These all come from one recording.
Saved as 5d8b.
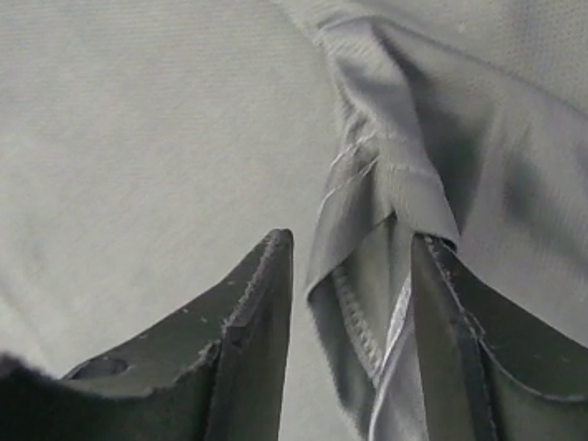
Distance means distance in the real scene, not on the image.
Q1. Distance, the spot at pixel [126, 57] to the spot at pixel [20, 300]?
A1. Approx. 10.0cm.

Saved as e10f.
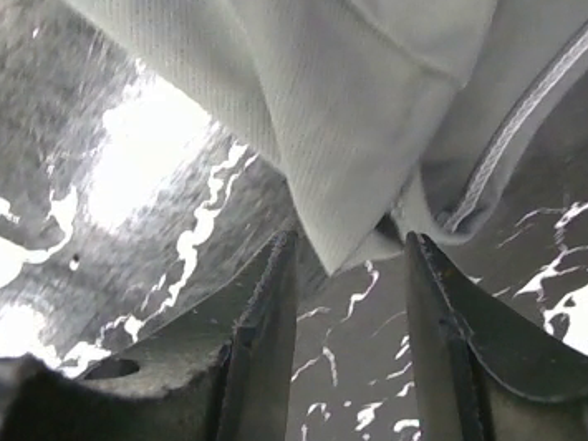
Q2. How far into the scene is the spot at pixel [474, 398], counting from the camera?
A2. Approx. 6.8cm.

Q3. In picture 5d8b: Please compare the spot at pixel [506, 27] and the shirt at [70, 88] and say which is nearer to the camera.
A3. The spot at pixel [506, 27].

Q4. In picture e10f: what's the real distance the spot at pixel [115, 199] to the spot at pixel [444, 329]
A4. Approx. 13.6cm.

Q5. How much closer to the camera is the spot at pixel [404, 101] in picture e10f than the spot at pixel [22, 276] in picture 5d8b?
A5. 7.0cm.

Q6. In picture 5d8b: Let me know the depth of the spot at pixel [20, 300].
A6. Approx. 24.3cm.

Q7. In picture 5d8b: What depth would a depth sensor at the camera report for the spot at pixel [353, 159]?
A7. Approx. 17.2cm.

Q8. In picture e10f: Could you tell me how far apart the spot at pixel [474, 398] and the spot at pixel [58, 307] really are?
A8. Approx. 18.0cm.

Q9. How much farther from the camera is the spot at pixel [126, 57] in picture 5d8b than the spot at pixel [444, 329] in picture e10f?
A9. 11.0cm.

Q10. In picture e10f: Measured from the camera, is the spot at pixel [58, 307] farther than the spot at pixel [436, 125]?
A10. Yes.

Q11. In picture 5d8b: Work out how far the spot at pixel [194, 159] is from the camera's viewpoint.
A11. Approx. 20.0cm.

